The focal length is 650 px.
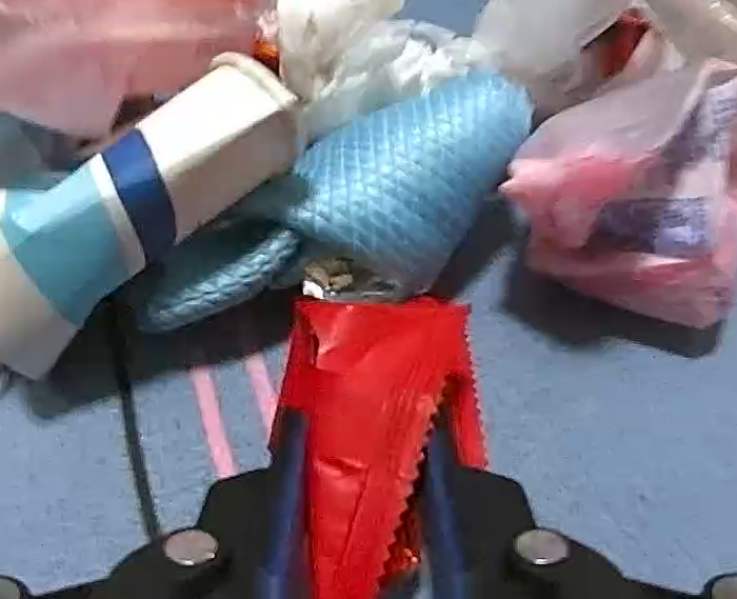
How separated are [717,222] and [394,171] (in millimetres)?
86

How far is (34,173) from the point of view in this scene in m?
0.149

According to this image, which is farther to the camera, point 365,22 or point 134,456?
point 365,22

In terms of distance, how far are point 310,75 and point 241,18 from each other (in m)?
0.026

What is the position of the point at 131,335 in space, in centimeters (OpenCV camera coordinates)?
(-6.4, 1.0, 16.7)

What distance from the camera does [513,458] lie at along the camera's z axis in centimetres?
15.0

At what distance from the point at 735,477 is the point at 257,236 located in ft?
0.448

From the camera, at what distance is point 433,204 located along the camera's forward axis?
15.6cm

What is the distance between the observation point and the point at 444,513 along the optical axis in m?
0.090

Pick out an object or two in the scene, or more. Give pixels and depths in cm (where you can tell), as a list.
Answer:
- light blue net bag [389, 179]
- red snack wrapper [378, 421]: 11.1 cm
- paper cup [115, 211]: 12.3 cm

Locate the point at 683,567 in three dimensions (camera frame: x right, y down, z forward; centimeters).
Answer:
(7.4, 6.4, 13.1)

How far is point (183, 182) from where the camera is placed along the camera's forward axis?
0.126 metres

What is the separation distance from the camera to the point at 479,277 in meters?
0.184

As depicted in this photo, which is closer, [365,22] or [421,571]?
[421,571]

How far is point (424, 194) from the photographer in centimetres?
15.5

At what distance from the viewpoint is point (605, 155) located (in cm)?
13.9

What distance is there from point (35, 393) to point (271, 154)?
90mm

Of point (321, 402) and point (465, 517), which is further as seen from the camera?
point (321, 402)
